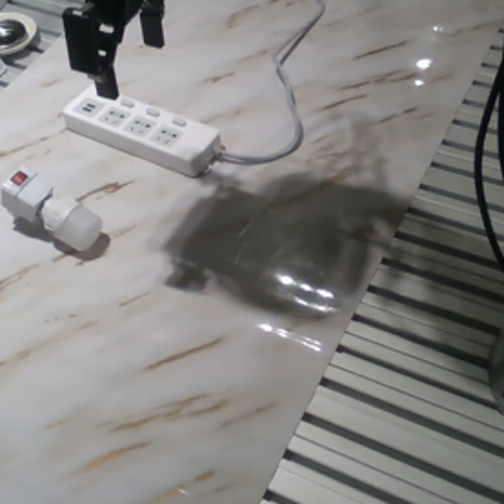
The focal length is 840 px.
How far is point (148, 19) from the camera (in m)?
0.845
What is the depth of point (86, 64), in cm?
76.1
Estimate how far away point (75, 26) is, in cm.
73.5
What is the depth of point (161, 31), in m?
0.851
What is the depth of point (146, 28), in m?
0.855
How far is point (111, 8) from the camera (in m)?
0.756
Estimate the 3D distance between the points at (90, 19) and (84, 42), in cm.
2.3
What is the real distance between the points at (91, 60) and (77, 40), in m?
0.021
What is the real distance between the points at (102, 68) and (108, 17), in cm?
4.7
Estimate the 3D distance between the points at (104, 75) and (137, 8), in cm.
7.3
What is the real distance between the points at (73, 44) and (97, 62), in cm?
2.6
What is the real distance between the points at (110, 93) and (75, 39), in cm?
7.6
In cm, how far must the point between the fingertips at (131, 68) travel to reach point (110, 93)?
5.1
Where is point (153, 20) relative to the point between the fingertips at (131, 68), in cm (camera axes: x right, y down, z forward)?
2.2, -4.8, 0.1
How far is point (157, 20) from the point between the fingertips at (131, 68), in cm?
5.4
